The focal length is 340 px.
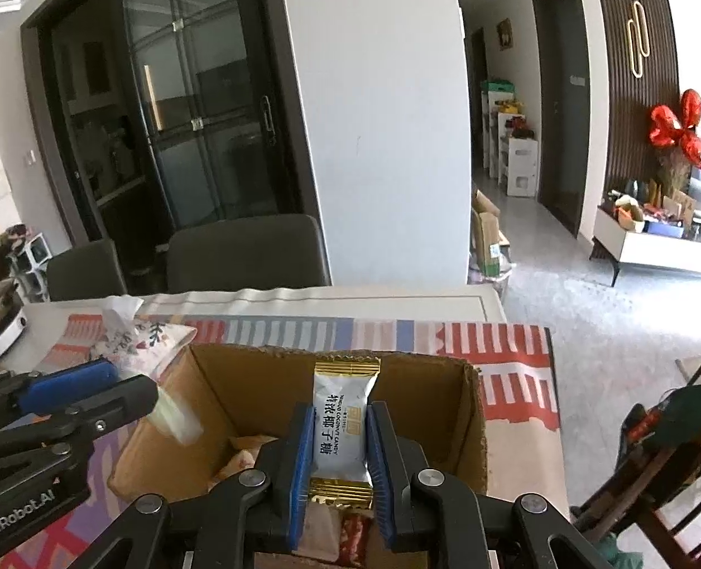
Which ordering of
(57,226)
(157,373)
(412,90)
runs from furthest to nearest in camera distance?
(57,226), (412,90), (157,373)

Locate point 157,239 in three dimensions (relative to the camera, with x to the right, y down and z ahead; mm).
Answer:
(-1470, -377, 2337)

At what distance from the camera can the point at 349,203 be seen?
1.304m

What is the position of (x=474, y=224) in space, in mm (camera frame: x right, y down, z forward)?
(511, -256, 1354)

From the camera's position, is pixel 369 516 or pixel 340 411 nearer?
pixel 340 411

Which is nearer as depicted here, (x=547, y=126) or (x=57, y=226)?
(x=57, y=226)

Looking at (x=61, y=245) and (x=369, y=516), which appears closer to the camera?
(x=369, y=516)

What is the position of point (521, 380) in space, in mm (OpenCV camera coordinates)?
(211, 112, 372)

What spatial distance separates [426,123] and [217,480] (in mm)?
1197

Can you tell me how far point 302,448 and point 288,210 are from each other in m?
1.434

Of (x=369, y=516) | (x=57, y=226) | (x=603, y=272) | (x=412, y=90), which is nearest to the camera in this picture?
(x=369, y=516)

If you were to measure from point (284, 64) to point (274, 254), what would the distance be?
825mm

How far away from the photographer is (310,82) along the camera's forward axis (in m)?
1.064

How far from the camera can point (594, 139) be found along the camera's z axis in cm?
173.2

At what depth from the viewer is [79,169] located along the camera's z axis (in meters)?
1.479

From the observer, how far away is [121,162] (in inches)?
94.93

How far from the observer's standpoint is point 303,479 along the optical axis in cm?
7.8

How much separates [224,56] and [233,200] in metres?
0.666

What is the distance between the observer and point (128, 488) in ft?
0.532

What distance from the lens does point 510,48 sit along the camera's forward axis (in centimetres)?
281.3

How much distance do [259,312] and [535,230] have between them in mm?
2500

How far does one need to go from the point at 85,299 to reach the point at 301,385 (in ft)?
2.678

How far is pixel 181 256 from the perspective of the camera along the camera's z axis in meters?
0.685
